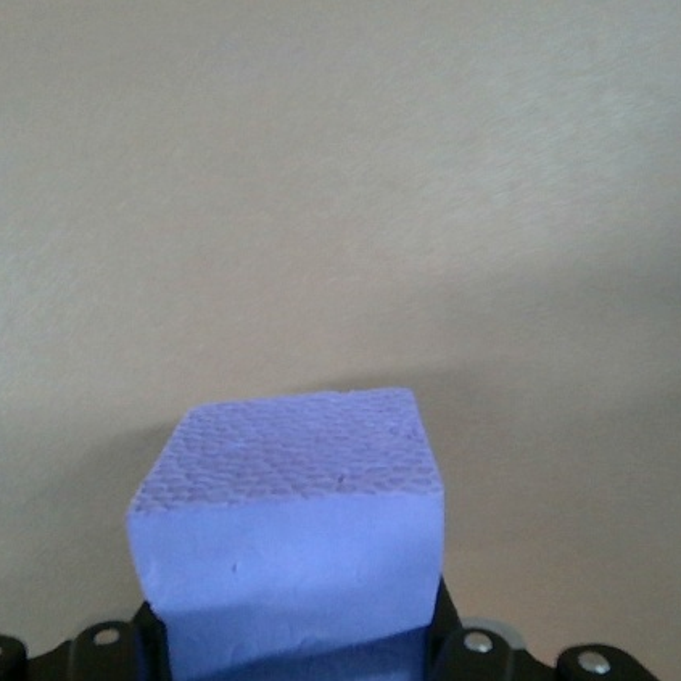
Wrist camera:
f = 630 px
**Judging by the image, how wide do you think the purple block at 285,512 is? Answer in cm. A rough figure will do.**
6 centimetres.

**depth from camera for the purple block at 285,512
Answer in cm. A rough figure will do.**
11 centimetres.

